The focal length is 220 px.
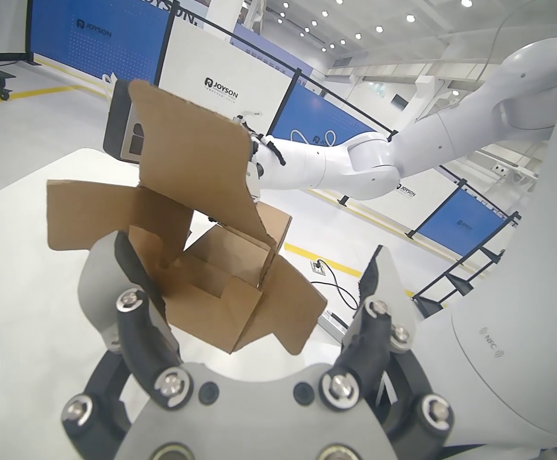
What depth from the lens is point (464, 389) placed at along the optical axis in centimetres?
28.8

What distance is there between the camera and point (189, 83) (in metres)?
2.482

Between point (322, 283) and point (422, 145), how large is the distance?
4.619 feet

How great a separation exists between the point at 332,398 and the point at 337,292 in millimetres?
1755

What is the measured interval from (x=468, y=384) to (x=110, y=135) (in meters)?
0.501

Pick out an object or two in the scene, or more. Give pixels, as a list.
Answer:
- carton (227, 275)

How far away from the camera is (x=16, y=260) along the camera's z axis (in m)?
0.257

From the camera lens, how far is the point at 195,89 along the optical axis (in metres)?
2.530

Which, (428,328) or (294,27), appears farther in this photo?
(294,27)

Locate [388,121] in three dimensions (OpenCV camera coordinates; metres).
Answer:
(2.516, -2.463, 5.237)

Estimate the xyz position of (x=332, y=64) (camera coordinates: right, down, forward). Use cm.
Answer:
(148.9, -455.5, 622.3)

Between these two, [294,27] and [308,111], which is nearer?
[308,111]

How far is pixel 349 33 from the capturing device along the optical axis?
5.408m

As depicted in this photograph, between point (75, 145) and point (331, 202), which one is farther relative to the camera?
point (331, 202)

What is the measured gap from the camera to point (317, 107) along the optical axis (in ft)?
8.967

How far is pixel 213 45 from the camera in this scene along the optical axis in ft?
7.516

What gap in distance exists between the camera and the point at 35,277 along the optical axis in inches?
10.15

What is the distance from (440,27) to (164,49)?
505.8 cm
